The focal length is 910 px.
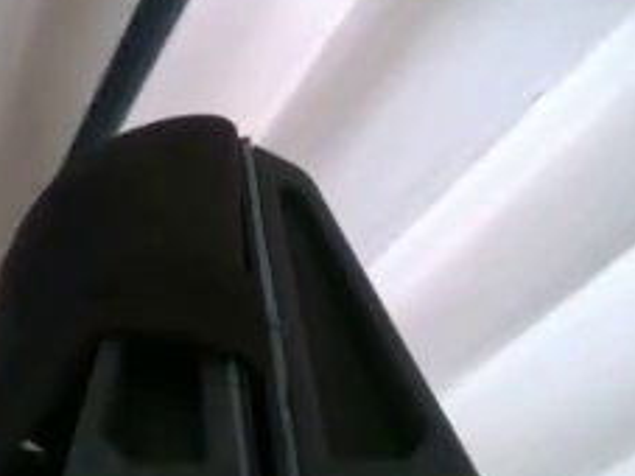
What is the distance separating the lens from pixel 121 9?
2.259 ft

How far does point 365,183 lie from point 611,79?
20.3 centimetres

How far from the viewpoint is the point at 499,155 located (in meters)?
0.725

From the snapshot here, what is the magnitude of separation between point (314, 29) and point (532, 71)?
16.5 cm

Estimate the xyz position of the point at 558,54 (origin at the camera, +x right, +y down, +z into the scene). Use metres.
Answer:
(0.159, -0.125, 0.656)

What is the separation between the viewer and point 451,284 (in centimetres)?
85.4

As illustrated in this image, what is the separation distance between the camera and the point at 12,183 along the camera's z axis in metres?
0.872

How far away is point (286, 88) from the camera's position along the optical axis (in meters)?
0.769

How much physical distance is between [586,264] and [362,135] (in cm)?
21.4

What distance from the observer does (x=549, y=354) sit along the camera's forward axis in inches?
35.04

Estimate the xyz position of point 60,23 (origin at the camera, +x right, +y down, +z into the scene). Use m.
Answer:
(-0.213, -0.177, 0.732)

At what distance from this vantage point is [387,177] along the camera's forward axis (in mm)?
764

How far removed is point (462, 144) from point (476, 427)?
1.216 feet

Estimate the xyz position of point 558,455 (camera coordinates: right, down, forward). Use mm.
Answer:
(240, 222, 999)

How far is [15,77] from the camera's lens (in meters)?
0.783

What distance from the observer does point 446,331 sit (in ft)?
2.921

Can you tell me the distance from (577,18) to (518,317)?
1.007 feet

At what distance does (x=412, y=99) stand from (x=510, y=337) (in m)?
0.270
